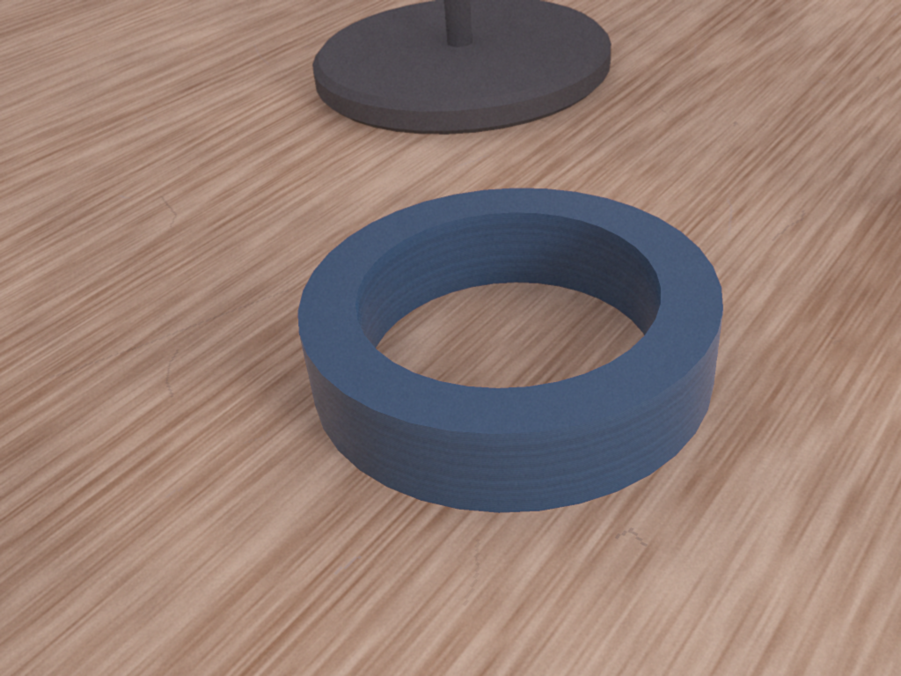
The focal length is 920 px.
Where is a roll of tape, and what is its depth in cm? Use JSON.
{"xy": [522, 426], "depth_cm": 19.1}
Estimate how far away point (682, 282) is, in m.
0.23
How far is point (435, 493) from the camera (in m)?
0.20
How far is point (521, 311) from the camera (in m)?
0.26
